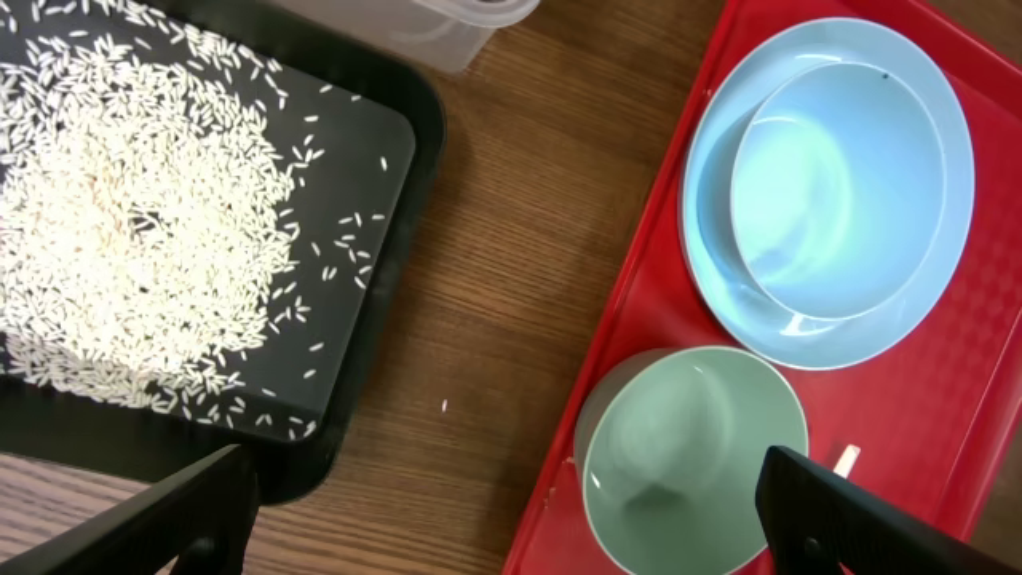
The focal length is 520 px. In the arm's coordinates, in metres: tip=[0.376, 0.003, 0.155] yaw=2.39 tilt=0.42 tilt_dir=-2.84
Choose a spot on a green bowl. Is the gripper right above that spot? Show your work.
Green bowl: at (695, 465)
Going straight down, the gripper lands at: (435, 326)
Offset right in the image ≈ 0.146 m
Offset up in the image ≈ -0.083 m
Image right, in the arm's axes = (cos(yaw), sin(yaw)) = (cos(2.39), sin(2.39)) = (-0.731, 0.683)
Image up, in the arm's axes = (-sin(yaw), cos(yaw)) = (-0.683, -0.731)
Move = offset right · image right + offset up · image up = 0.146 · (-0.731, 0.683) + (-0.083) · (-0.683, -0.731) = (-0.050, 0.160) m
New position = tip + move = (0.376, 0.003) + (-0.050, 0.160) = (0.326, 0.163) m
Distance to move = √((-0.050)² + 0.160²) = 0.168 m
Lined up (within 0.02 m)? 0.168 ≥ 0.02, so no
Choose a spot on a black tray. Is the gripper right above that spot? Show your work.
Black tray: at (385, 240)
Going straight down, the gripper lands at: (435, 326)
Offset right in the image ≈ -0.024 m
Offset up in the image ≈ 0.042 m
Image right, in the arm's axes = (cos(yaw), sin(yaw)) = (cos(2.39), sin(2.39)) = (-0.731, 0.683)
Image up, in the arm's axes = (-sin(yaw), cos(yaw)) = (-0.683, -0.731)
Move = offset right · image right + offset up · image up = -0.024 · (-0.731, 0.683) + 0.042 · (-0.683, -0.731) = (-0.011, -0.047) m
New position = tip + move = (0.376, 0.003) + (-0.011, -0.047) = (0.365, -0.044) m
Distance to move = √((-0.011)² + (-0.047)²) = 0.048 m
Lined up (within 0.02 m)? 0.048 ≥ 0.02, so no
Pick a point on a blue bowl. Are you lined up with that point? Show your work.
Blue bowl: at (839, 192)
Going straight down, the gripper lands at: (435, 326)
Offset right in the image ≈ 0.222 m
Offset up in the image ≈ 0.072 m
Image right, in the arm's axes = (cos(yaw), sin(yaw)) = (cos(2.39), sin(2.39)) = (-0.731, 0.683)
Image up, in the arm's axes = (-sin(yaw), cos(yaw)) = (-0.683, -0.731)
Move = offset right · image right + offset up · image up = 0.222 · (-0.731, 0.683) + 0.072 · (-0.683, -0.731) = (-0.211, 0.099) m
New position = tip + move = (0.376, 0.003) + (-0.211, 0.099) = (0.165, 0.102) m
Distance to move = √((-0.211)² + 0.099²) = 0.233 m
Lined up (within 0.02 m)? 0.233 ≥ 0.02, so no
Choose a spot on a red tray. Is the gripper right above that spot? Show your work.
Red tray: at (958, 419)
Going straight down, the gripper lands at: (435, 326)
Offset right in the image ≈ 0.344 m
Offset up in the image ≈ -0.070 m
Image right, in the arm's axes = (cos(yaw), sin(yaw)) = (cos(2.39), sin(2.39)) = (-0.731, 0.683)
Image up, in the arm's axes = (-sin(yaw), cos(yaw)) = (-0.683, -0.731)
Move = offset right · image right + offset up · image up = 0.344 · (-0.731, 0.683) + (-0.070) · (-0.683, -0.731) = (-0.204, 0.286) m
New position = tip + move = (0.376, 0.003) + (-0.204, 0.286) = (0.172, 0.289) m
Distance to move = √((-0.204)² + 0.286²) = 0.351 m
Lined up (within 0.02 m)? 0.351 ≥ 0.02, so no
